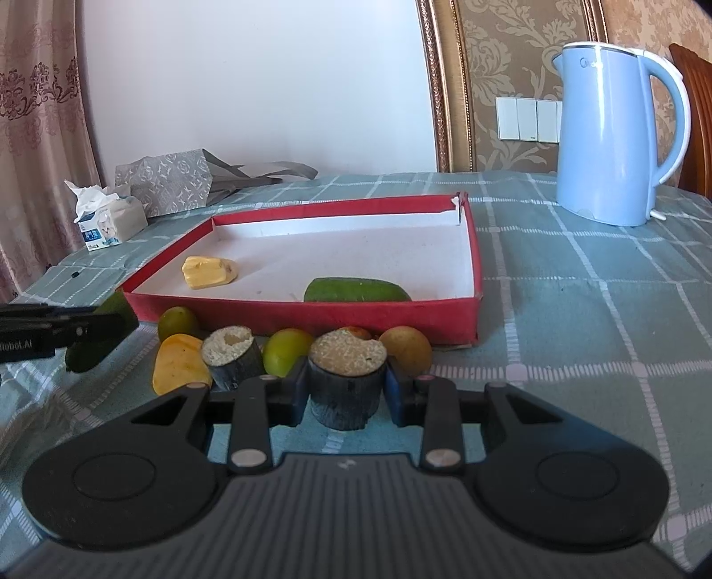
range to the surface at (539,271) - 255mm
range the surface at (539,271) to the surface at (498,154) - 453mm
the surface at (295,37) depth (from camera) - 656mm
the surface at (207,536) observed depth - 36mm
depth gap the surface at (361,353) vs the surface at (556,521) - 95mm
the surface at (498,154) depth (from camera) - 600mm
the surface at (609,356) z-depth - 157mm
